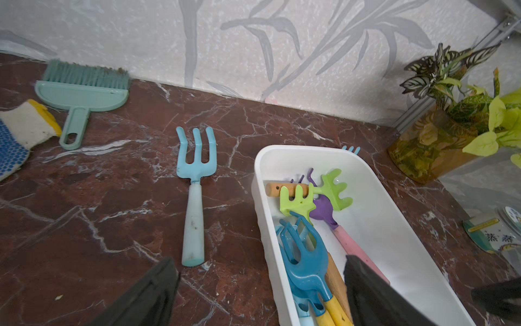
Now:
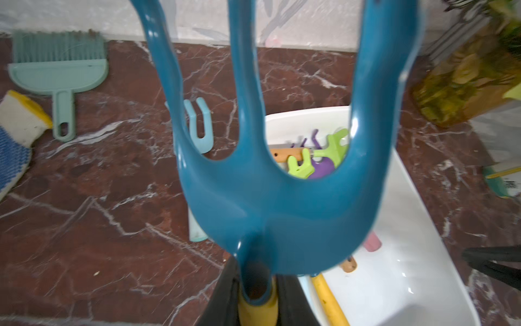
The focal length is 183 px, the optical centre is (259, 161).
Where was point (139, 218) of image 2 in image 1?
[128, 234]
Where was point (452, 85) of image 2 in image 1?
[419, 146]
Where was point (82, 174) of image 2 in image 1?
[76, 182]
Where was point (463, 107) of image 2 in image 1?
[432, 167]
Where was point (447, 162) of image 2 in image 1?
[430, 213]
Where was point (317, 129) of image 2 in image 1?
[312, 168]
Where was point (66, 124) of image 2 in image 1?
[74, 134]
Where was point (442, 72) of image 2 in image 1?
[409, 138]
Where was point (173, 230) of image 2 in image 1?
[163, 252]
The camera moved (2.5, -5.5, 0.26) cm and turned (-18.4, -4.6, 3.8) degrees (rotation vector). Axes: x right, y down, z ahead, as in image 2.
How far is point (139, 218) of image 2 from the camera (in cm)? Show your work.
Match in image 1: (128, 234)
Lens distortion: small
With the camera's turn undone = (128, 234) rotated by (18.4, 4.6, -3.8) degrees = (160, 177)
Shift in y = 177 − 218 = -41 px
Pixels from centre = 177 − 161 = 16 px
Depth = (focal length × move down − pixels from centre × move ahead) ÷ shift = (183 × (-5.5) − 16 × 0.26) ÷ (-41) = (-1006.5 − 4.16) ÷ (-41) = -1010.66 ÷ (-41) = 24.7 cm
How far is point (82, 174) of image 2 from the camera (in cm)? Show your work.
Match in image 1: (76, 182)
Lens distortion: small
With the camera's turn undone = (76, 182) rotated by (18.4, 4.6, -3.8) degrees = (102, 134)
Shift in y = 134 − 174 = -40 px
Pixels from centre = 134 − 161 = -27 px
Depth = (focal length × move down − pixels from centre × move ahead) ÷ shift = (183 × (-5.5) − (-27) × 0.26) ÷ (-40) = (-1006.5 − (-7.02)) ÷ (-40) = -999.48 ÷ (-40) = 25.0 cm
